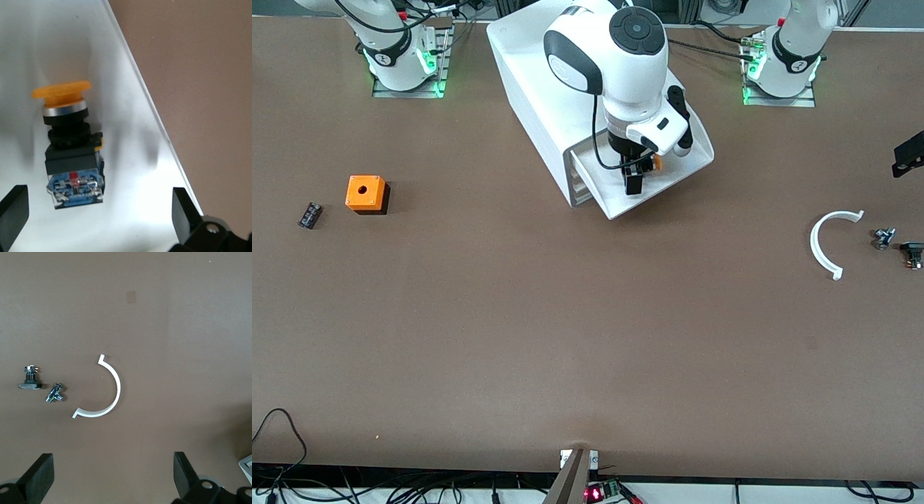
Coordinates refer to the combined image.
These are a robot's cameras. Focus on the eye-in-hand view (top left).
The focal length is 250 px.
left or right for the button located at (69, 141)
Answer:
left
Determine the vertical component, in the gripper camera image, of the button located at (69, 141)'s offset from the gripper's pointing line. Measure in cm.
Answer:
up 3.5
